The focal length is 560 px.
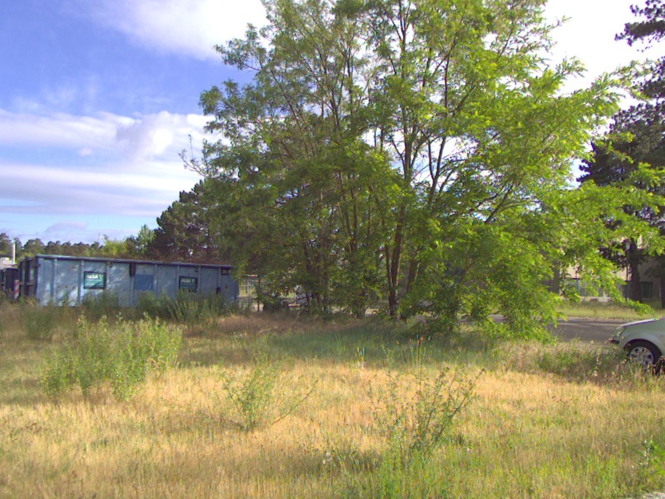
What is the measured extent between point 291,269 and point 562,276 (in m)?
7.93

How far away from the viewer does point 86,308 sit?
15.0 meters

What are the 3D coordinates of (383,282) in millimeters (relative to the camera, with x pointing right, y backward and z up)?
(1243, -14214, -794)

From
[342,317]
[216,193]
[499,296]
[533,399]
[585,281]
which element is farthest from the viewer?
[216,193]

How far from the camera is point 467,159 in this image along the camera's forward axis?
11.5m

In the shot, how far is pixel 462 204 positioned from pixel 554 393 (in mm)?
4248

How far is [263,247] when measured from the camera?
15.1 meters

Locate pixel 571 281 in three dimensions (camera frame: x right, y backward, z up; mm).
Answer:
(4641, -11584, -610)

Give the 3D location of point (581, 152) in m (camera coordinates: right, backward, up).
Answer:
(4.02, -9.79, 1.50)

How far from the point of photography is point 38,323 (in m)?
10.9

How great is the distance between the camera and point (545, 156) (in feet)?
35.4

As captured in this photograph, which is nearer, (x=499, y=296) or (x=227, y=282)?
(x=499, y=296)

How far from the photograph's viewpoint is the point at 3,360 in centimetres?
838

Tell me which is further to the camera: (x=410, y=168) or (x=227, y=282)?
(x=227, y=282)

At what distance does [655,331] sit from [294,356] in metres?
6.40

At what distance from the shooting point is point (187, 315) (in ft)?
39.9

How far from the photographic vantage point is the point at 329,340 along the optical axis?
1136cm

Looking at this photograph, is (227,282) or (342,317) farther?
(227,282)

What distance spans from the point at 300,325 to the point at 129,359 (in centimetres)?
601

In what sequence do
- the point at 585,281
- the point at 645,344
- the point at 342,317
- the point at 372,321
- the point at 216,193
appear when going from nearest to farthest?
the point at 645,344, the point at 585,281, the point at 372,321, the point at 342,317, the point at 216,193

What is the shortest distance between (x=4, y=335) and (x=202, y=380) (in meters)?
5.96

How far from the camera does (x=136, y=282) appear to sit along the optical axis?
54.9 ft

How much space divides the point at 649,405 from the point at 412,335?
207 inches
